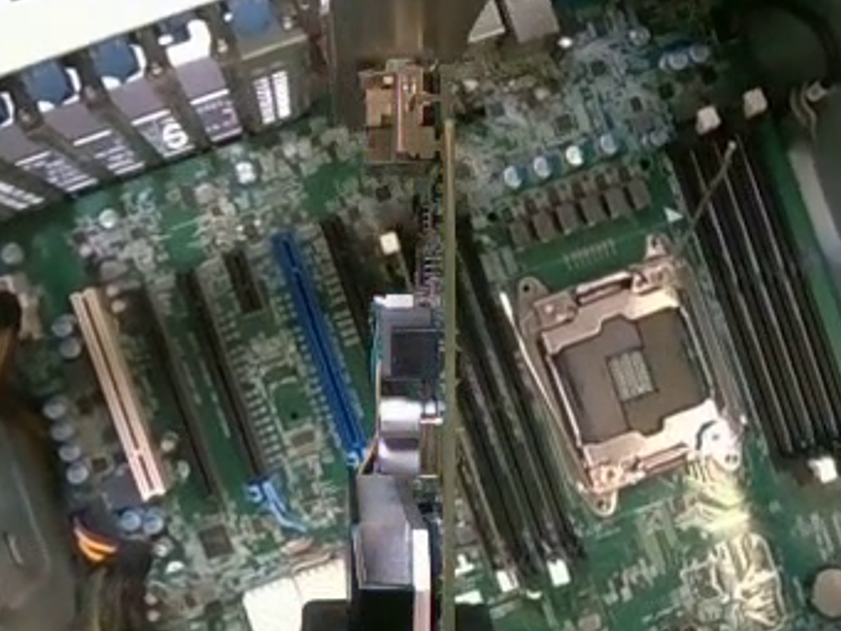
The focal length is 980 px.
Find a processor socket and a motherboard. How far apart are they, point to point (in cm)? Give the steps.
Processor socket: at (614, 357), depth ~ 39.6 cm
Motherboard: at (681, 533), depth ~ 39.9 cm
Difference across the image ~ 7.7 cm
Depth difference = 39.9 - 39.6 = 0.3 cm
Straight-line distance = sqrt(difference across the image**2 + depth difference**2) = sqrt(7.7**2 + 0.3**2) = 7.7 cm
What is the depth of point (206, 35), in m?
0.283
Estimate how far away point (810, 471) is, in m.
0.388
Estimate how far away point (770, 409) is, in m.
0.395
